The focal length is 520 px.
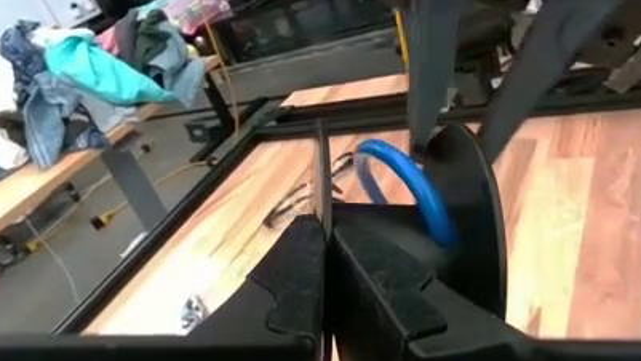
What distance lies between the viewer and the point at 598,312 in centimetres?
38.7

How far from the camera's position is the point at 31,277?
2630mm

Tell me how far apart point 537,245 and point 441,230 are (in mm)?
366

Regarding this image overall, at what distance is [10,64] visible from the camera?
133.9 cm

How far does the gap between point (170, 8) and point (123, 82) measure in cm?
124.0

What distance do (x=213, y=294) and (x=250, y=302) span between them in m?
0.525

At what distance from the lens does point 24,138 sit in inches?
51.92

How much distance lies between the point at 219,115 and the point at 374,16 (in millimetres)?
1266

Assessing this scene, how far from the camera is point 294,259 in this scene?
80 mm

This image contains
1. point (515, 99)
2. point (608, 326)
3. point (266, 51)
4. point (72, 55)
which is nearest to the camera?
point (515, 99)

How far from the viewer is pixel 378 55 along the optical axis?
327.7cm

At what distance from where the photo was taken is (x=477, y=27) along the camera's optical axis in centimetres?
57.6

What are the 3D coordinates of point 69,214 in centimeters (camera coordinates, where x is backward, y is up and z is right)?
(-313.4, -21.8, -158.2)

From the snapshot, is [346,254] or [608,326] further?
[608,326]

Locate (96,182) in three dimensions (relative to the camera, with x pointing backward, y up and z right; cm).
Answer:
(-339.1, -1.8, -152.3)

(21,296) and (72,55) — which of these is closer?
(72,55)

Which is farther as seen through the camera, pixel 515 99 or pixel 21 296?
pixel 21 296

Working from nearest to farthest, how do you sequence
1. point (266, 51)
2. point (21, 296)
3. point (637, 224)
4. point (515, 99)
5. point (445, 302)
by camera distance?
1. point (445, 302)
2. point (515, 99)
3. point (637, 224)
4. point (21, 296)
5. point (266, 51)

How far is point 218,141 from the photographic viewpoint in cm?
314.8

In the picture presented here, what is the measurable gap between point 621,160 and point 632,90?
9.9 centimetres

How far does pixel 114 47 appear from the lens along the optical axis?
4.786ft

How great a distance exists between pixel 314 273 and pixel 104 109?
1.443 metres

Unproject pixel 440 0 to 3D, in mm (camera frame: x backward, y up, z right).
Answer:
(-144, 50, 33)
